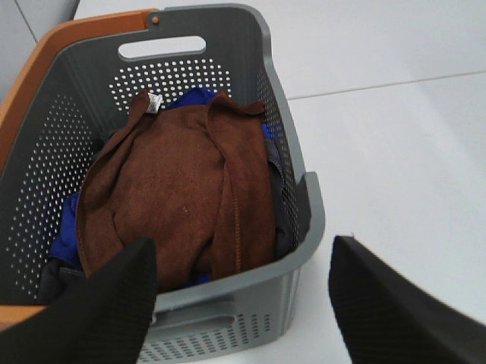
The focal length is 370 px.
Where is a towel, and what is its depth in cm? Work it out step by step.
Pixel: (175, 196)
Opposite edges: (82, 191), (272, 191)
Size in the image = 272 − 82 = 190 px
Real size ≈ 18.8 cm
Distance = focal length × real size / size in the image = 370 × 18.8 / 190 = 36.6 cm
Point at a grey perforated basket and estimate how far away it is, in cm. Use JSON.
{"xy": [228, 45], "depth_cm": 50.0}
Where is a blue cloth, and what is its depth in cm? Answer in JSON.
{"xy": [190, 97], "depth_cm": 53.9}
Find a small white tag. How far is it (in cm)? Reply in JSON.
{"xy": [153, 102], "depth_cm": 51.7}
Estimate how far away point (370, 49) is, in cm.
71.8
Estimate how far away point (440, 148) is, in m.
0.55
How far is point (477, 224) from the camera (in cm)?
46.2
